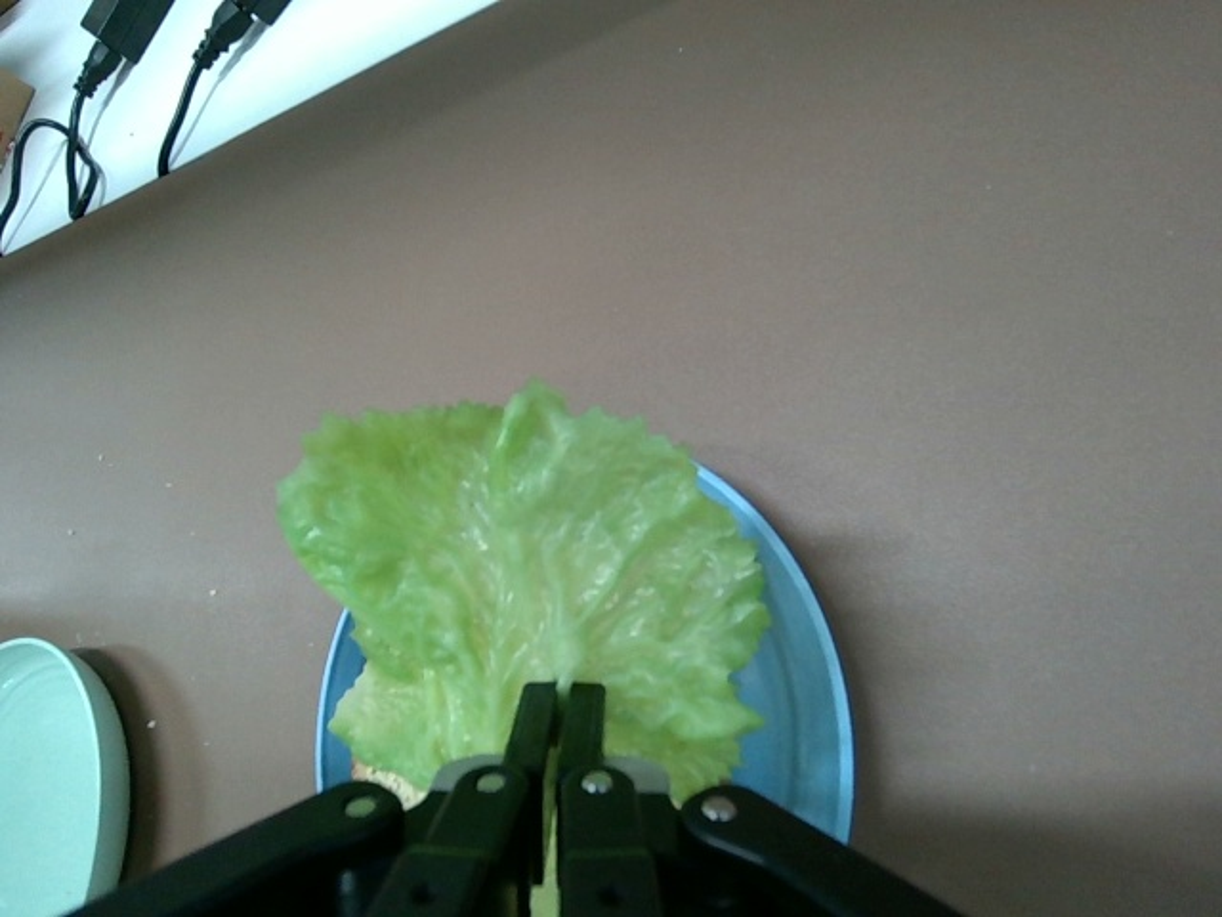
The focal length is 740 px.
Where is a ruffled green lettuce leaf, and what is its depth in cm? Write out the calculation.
Pixel: (526, 564)
Edge pixels: (355, 633), (759, 564)
Size in pixels = √((759 − 355)² + (633 − 564)²) = 410 px
True size ≈ 9.2 cm
Distance = focal length × true size ÷ size in pixels = 740 × 9.2 ÷ 410 = 16.6 cm
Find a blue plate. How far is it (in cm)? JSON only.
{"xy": [802, 669], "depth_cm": 20.9}
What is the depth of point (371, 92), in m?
0.41
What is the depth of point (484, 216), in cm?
34.5
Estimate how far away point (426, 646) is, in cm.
15.8
